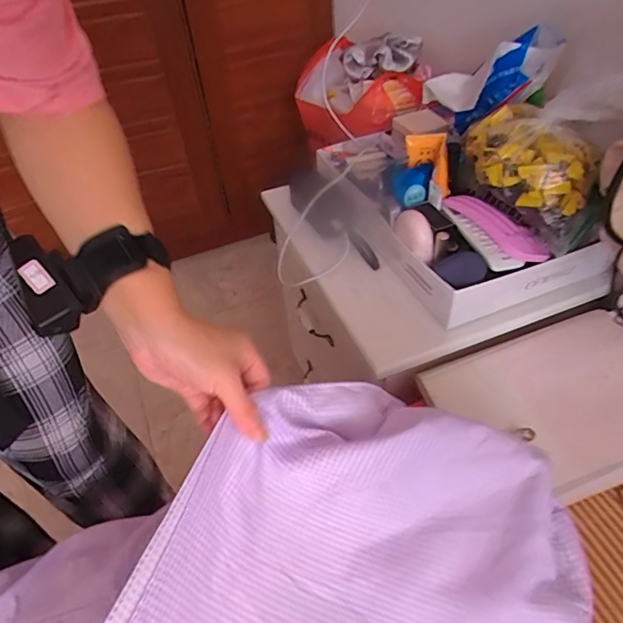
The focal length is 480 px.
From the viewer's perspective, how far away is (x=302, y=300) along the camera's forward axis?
845 millimetres

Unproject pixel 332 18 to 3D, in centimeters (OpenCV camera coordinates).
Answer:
(5.8, -81.1, 131.9)

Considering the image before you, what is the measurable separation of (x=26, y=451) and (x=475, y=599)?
459 millimetres

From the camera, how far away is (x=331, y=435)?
40.3cm

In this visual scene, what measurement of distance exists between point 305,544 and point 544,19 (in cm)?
78.3

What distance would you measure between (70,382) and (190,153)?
0.889m

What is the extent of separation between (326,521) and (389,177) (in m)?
0.454

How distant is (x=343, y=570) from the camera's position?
0.371 meters

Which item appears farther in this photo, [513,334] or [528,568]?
[513,334]

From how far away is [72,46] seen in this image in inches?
12.08

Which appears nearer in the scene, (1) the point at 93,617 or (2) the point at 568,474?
(1) the point at 93,617

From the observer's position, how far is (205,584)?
1.101 feet

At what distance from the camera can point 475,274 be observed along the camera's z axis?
0.561 meters

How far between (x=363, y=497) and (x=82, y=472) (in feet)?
1.178

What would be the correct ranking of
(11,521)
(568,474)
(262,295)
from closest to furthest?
(568,474) → (11,521) → (262,295)

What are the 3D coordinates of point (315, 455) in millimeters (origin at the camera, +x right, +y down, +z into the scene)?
(3, 116, 384)

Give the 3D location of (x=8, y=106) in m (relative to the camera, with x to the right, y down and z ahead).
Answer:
(-0.195, -0.132, 0.308)

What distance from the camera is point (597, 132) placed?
0.528 m

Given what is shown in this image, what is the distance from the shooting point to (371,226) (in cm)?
73.8

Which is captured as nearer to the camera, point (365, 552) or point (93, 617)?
point (365, 552)

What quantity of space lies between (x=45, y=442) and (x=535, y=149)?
64.6cm

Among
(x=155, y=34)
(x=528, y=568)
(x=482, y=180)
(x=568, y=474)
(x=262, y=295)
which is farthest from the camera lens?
(x=262, y=295)

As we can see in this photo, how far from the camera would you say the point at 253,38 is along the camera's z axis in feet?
4.041
